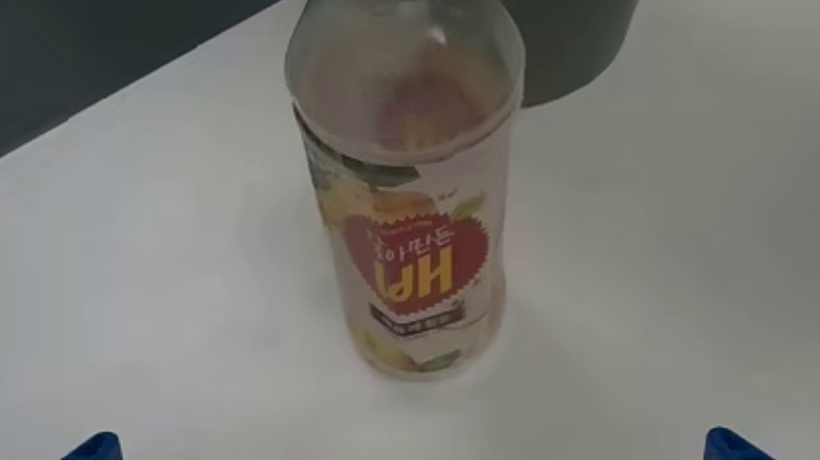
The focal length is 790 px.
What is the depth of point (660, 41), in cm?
43.5
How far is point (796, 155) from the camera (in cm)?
38.4
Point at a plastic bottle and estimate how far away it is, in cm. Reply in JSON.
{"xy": [402, 85], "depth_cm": 19.6}
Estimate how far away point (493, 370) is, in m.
0.331
